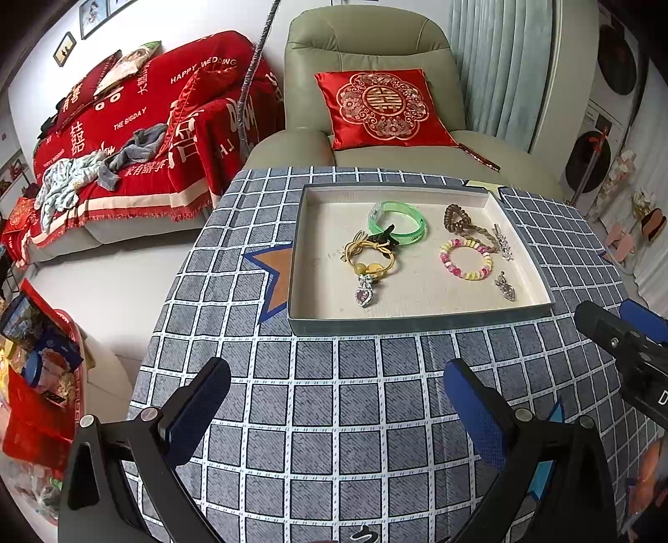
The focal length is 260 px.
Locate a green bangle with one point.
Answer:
(397,217)

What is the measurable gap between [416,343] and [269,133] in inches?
48.34

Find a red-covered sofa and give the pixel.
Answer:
[125, 125]

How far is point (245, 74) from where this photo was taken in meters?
0.910

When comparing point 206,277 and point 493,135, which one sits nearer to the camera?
point 206,277

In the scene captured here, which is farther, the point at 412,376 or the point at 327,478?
the point at 412,376

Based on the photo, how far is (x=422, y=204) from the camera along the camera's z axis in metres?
0.357

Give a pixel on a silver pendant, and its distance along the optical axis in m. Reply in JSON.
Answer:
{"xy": [505, 286], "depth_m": 0.262}

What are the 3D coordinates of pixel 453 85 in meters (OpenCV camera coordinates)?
(0.504, -0.866, 0.776)

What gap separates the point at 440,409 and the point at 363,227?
0.233 meters

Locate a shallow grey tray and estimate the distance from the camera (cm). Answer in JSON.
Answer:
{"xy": [418, 324], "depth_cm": 22.5}

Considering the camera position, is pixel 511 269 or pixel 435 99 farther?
pixel 435 99

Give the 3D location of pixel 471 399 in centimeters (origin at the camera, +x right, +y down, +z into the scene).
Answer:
(4.7, 3.9, 7.4)

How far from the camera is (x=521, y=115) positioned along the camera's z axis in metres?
0.643

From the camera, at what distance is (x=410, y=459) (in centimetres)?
17.1

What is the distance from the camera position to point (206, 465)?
16.6cm

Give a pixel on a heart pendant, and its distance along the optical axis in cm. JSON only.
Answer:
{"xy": [364, 296], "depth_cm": 25.6}

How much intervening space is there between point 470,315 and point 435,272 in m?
0.079

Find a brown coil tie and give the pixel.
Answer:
(457, 218)

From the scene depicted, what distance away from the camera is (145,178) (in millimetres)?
737

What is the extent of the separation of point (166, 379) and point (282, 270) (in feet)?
0.593

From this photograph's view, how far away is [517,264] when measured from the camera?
11.29 inches

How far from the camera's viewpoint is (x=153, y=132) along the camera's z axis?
0.797 m
